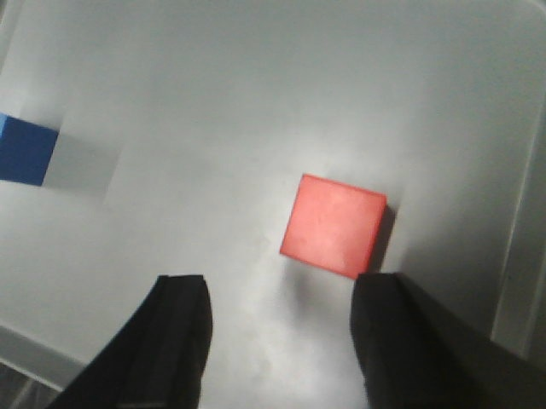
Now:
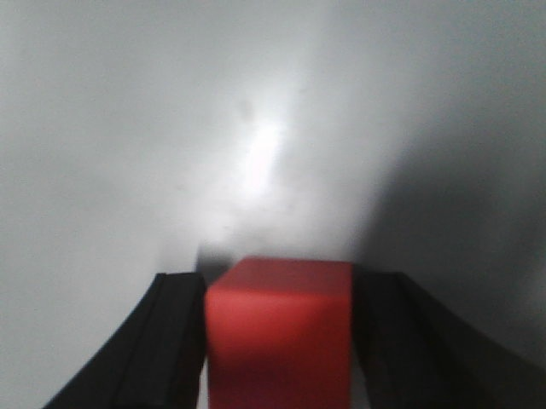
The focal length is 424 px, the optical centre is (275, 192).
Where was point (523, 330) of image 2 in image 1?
[488, 237]
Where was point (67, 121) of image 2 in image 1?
[181, 134]
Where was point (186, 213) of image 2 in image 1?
[259, 184]
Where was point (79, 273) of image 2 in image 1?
[187, 231]
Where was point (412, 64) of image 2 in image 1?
[398, 80]
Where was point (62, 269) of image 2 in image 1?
[175, 230]
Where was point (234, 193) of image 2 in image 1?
[290, 167]
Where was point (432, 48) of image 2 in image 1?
[409, 70]
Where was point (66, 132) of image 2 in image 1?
[181, 141]
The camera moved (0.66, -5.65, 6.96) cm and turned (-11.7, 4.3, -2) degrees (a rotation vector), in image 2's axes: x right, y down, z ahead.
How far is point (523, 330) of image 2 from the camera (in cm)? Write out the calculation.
In image 1: (488, 237)
Lens distortion: small
Corrected for the turn = (488, 237) rotated by (11.7, -4.3, 2) degrees = (449, 157)
Parallax in y = 157 − 330 = -173 px
Pixels from centre = 157 − 192 = -35 px
Depth = (focal length × move down − pixels from centre × move ahead) ÷ parallax = (424 × (-5.65) − (-35) × 6.96) ÷ (-173) = (-2395.6 − (-243.6)) ÷ (-173) = -2152 ÷ (-173) = 12.4 cm
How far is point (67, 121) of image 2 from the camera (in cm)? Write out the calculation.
In image 1: (181, 134)
Lens distortion: small
Corrected for the turn = (181, 134) rotated by (11.7, -4.3, 2) degrees = (145, 36)
Parallax in y = 36 − 121 = -85 px
Pixels from centre = 36 − 192 = -156 px
Depth = (focal length × move down − pixels from centre × move ahead) ÷ parallax = (424 × (-5.65) − (-156) × 6.96) ÷ (-85) = (-2395.6 − (-1085.76)) ÷ (-85) = -1309.84 ÷ (-85) = 15.4 cm
